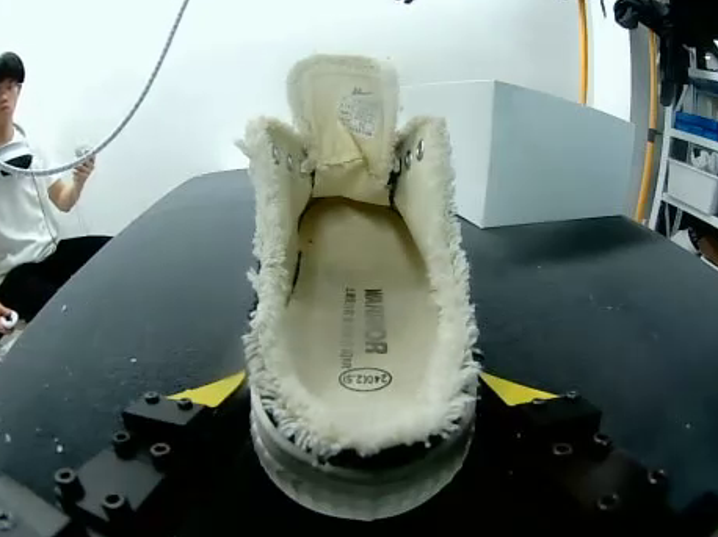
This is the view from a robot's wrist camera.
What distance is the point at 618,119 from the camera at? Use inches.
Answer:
Maybe 11.6 in.
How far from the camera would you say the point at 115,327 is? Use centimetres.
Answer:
I'd estimate 15.7 cm.
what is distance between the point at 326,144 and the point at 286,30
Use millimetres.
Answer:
Roughly 1346 mm in a straight line.
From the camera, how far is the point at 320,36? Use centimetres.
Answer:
That's 111.8 cm.
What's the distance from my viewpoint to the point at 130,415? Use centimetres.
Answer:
I'd say 6.4 cm.
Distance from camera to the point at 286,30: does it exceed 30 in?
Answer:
Yes
